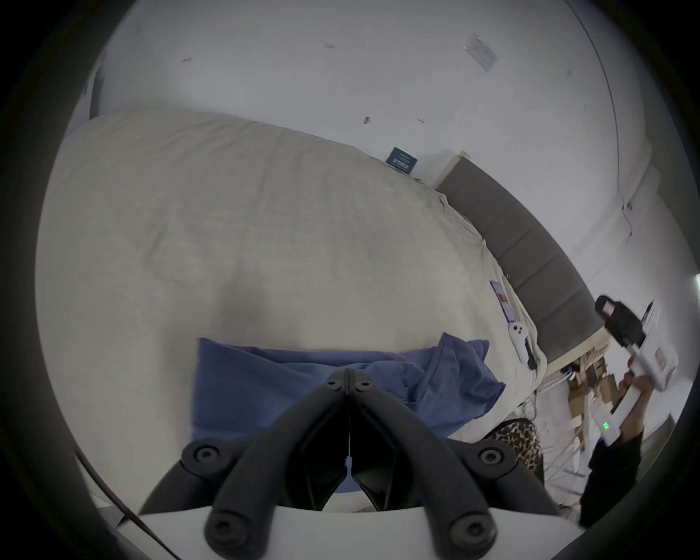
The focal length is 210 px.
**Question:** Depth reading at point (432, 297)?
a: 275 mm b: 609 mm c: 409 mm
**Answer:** c: 409 mm

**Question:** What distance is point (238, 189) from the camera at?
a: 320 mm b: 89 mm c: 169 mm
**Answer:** a: 320 mm

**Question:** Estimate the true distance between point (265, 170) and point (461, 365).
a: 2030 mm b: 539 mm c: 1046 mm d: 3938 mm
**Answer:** b: 539 mm

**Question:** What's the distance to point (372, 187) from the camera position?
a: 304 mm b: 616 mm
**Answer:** b: 616 mm

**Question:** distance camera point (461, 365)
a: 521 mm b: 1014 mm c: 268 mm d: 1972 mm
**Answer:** c: 268 mm

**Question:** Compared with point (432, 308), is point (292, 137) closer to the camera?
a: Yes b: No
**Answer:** b: No

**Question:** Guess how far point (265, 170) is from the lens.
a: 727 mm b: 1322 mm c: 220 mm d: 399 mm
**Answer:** d: 399 mm

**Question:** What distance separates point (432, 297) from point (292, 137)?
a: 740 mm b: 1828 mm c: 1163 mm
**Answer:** a: 740 mm

